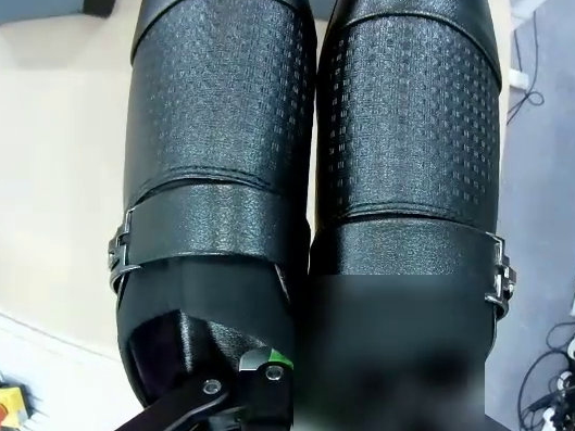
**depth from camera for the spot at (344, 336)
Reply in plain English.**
The camera is separated from the spot at (344, 336) by 9.8 cm.

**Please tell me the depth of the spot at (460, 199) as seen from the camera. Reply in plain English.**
Relative to the camera, the spot at (460, 199) sits at a depth of 10.7 cm.

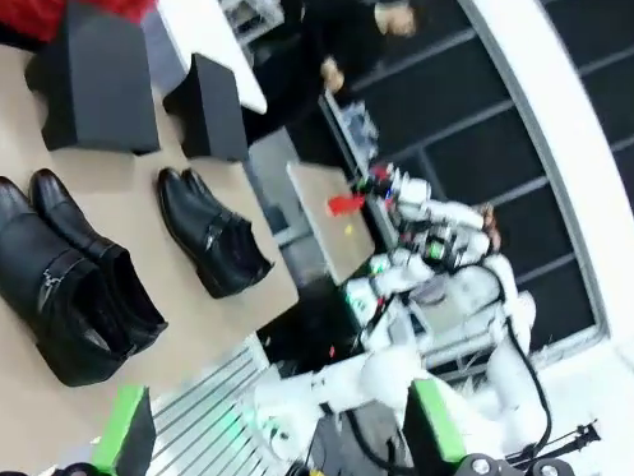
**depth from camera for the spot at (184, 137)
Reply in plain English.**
The camera is separated from the spot at (184, 137) by 98.3 cm.

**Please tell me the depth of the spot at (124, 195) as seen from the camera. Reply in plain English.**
Relative to the camera, the spot at (124, 195) sits at a depth of 73.0 cm.

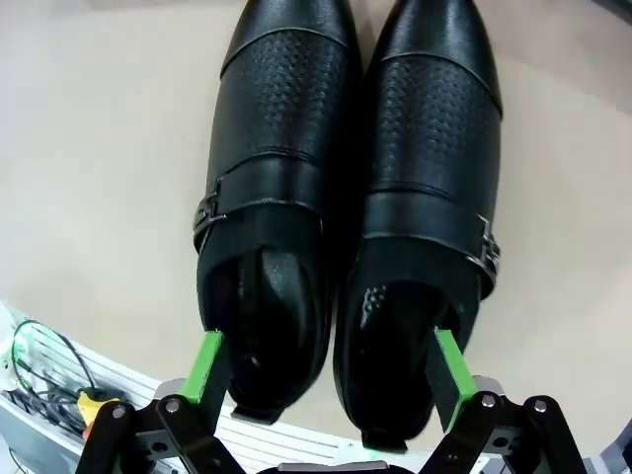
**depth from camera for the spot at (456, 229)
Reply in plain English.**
The camera is separated from the spot at (456, 229) by 14.1 cm.

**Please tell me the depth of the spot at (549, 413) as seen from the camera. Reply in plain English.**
Relative to the camera, the spot at (549, 413) sits at a depth of 8.2 cm.

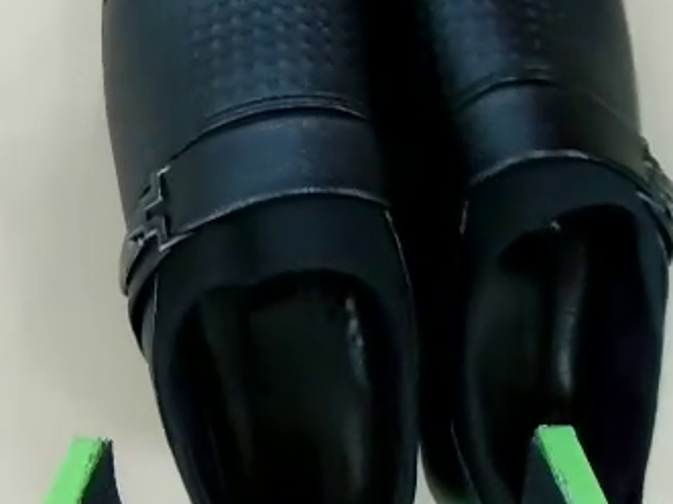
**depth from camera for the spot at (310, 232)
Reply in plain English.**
The camera is separated from the spot at (310, 232) by 16.4 cm.

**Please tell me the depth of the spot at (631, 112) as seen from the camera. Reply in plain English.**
Relative to the camera, the spot at (631, 112) sits at a depth of 20.6 cm.

